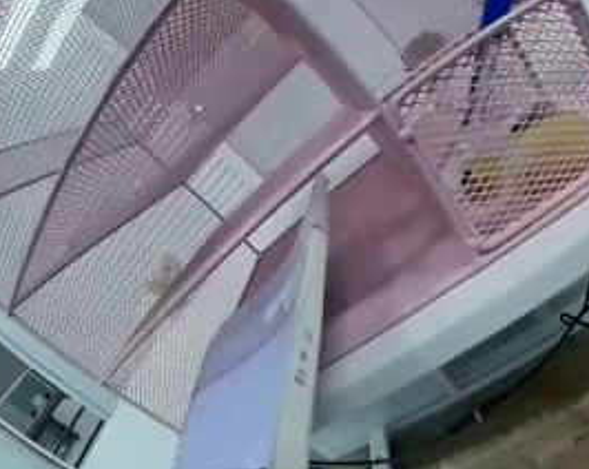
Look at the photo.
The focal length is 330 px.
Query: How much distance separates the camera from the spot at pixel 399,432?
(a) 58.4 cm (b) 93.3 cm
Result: b
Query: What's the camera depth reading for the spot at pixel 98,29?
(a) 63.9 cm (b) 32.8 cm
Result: a
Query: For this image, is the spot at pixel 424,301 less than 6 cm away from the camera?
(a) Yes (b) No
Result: b
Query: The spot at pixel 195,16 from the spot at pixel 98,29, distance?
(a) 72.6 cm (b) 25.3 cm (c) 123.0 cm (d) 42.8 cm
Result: a
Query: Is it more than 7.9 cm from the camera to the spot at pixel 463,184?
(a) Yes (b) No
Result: a
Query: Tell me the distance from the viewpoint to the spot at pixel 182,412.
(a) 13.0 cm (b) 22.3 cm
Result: b
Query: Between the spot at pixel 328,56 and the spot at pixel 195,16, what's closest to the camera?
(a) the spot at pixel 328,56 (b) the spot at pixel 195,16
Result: a
